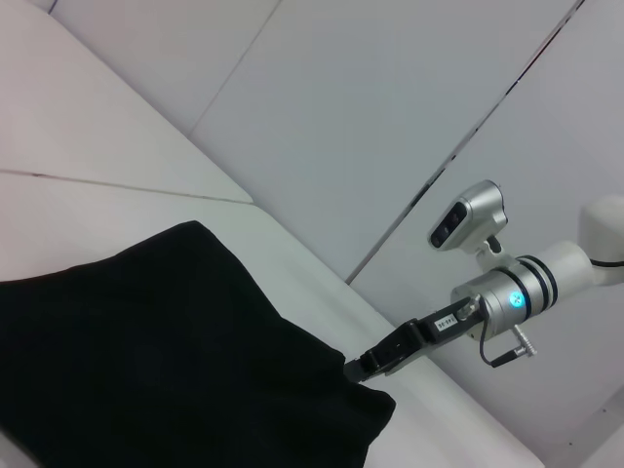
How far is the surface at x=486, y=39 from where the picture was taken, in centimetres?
85.1cm

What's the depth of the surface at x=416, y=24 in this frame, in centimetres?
88.6cm

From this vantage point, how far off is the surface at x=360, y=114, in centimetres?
92.2cm

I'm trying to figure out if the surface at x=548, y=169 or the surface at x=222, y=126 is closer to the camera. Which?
the surface at x=548, y=169

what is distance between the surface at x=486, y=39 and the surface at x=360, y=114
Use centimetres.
20.6cm

